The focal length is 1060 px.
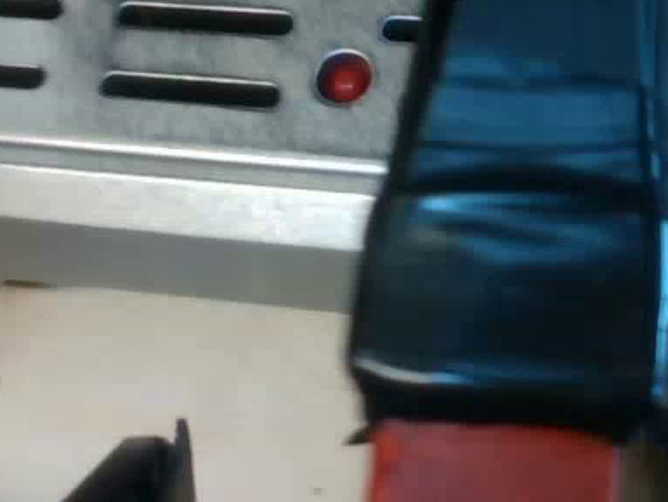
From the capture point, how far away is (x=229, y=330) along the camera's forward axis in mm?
256

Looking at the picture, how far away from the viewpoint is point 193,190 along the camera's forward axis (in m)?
0.20

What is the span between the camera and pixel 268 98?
0.20m

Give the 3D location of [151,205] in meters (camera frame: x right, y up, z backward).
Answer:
(-0.035, 0.009, -0.205)

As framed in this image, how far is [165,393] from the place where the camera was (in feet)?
0.83

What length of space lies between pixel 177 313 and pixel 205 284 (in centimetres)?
3.5

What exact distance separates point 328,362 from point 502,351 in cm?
16.5

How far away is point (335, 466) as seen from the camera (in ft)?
0.79

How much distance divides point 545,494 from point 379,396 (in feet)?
0.05

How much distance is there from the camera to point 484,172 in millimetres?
95

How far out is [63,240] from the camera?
8.63 inches

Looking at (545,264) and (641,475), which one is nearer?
(545,264)

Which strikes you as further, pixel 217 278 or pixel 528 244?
pixel 217 278

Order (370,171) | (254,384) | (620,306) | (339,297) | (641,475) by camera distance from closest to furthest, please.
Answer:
(620,306) < (641,475) < (370,171) < (339,297) < (254,384)

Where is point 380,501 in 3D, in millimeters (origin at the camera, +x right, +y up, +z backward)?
(4, -21, -87)

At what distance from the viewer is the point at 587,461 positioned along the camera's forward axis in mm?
85

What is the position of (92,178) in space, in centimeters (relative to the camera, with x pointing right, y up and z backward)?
(-4.6, 1.4, -20.6)

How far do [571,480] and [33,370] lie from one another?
0.20 metres

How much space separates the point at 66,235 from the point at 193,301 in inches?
2.01

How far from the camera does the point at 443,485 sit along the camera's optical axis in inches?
3.36

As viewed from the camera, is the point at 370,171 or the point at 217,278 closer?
the point at 370,171

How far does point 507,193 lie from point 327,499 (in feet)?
0.52

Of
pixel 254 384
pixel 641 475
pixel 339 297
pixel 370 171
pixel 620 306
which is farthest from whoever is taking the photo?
pixel 254 384
